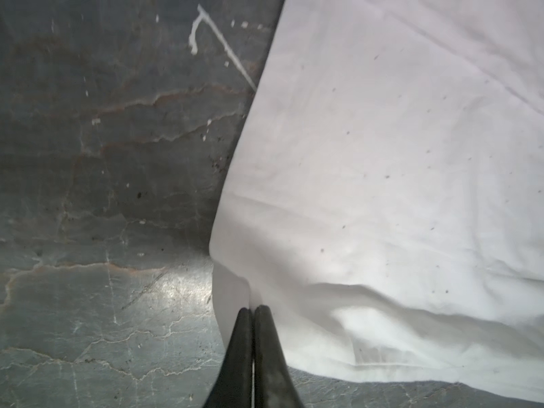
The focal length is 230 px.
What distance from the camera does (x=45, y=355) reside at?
12.8 cm

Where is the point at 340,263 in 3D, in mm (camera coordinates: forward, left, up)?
(166, -47, -39)

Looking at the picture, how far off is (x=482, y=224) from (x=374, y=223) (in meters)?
0.10

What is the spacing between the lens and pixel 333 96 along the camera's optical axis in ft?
0.52

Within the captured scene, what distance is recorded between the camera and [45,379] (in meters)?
0.13

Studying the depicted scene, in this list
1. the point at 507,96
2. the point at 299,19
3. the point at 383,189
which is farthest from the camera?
the point at 507,96

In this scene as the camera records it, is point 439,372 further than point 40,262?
Yes

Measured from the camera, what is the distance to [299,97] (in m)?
0.15

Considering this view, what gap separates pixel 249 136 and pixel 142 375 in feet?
0.53

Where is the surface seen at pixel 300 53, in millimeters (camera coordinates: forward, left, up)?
(151, -18, 94)

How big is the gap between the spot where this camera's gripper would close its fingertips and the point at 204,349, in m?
0.08

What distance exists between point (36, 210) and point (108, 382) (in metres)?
0.11

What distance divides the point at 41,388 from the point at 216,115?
7.35 inches

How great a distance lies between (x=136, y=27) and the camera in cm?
12.3

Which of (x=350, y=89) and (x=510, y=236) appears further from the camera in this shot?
(x=510, y=236)

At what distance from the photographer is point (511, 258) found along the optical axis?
214 millimetres

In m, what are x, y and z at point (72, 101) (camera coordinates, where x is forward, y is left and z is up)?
(0.118, 0.113, 0.054)

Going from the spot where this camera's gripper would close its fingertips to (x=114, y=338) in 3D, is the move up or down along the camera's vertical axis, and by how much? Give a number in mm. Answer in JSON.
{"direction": "down", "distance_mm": 30}

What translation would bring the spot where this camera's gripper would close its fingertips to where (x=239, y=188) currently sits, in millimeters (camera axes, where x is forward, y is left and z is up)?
(53, 13, 58)

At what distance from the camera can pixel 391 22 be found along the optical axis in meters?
0.17

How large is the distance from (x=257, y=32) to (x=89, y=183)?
13.4 cm

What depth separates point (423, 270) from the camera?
0.19m

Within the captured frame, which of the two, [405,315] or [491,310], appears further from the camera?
[491,310]

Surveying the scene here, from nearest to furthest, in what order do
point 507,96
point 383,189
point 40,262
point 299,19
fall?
point 40,262 < point 299,19 < point 383,189 < point 507,96

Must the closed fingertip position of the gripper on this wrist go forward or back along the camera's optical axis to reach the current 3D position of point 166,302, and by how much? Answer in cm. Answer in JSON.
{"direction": "forward", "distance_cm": 4.9}

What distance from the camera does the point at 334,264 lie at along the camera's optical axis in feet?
0.54

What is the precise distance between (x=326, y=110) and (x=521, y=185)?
0.19 metres
